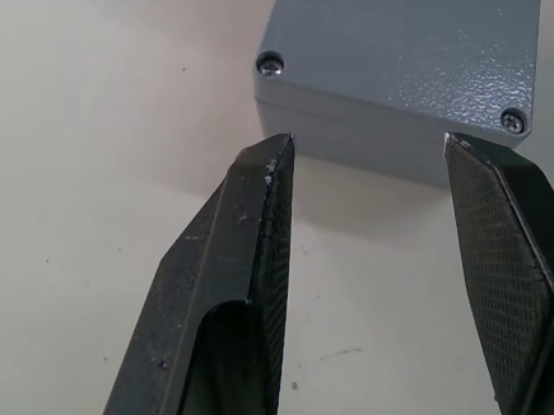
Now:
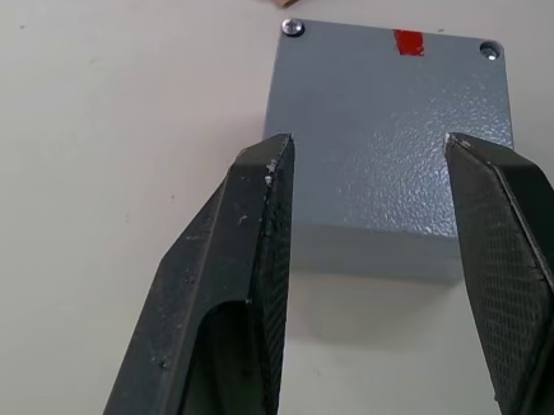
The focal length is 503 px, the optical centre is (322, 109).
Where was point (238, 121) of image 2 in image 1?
[259, 5]
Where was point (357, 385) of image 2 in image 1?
[343, 265]
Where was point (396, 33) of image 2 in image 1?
out of view
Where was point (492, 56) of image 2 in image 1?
out of view
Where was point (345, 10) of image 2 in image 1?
out of view
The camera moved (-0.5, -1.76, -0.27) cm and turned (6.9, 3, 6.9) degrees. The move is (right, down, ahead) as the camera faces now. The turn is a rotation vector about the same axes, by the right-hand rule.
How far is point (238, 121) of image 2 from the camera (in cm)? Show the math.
Same point in image 1: (259, 5)
Lens distortion: small
Corrected for the turn = (259, 5) rotated by (-6.9, -3, -6.9) degrees = (225, 76)
Disparity in y = 76 - 121 = -45 px
Pixels from centre = 76 - 109 = -33 px
Depth = (focal length · move down - pixels from centre · move ahead) / disparity = (503 · (-1.76) - (-33) · (-0.27)) / (-45) = (-885.28 - 8.91) / (-45) = -894.19 / (-45) = 19.9 cm
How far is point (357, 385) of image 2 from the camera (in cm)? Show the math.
Same point in image 1: (343, 265)
Lens distortion: small
Corrected for the turn = (343, 265) rotated by (-6.9, -3, -6.9) degrees = (340, 332)
Disparity in y = 332 - 385 = -53 px
Pixels from centre = 332 - 109 = 223 px
Depth = (focal length · move down - pixels from centre · move ahead) / disparity = (503 · (-1.76) - 223 · (-0.27)) / (-53) = (-885.28 - (-60.21)) / (-53) = -825.07 / (-53) = 15.6 cm
